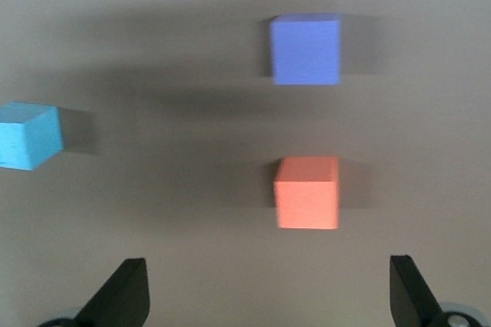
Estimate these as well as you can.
Switching this landscape shot to portrait by rotating it 90 degrees to the left, is the blue block at (19, 135) above or below the purple block at (307, 49)?

Below

Panning a tight window horizontally from the purple block at (307, 49) toward the blue block at (19, 135): is that a pan to the right or left?

Left

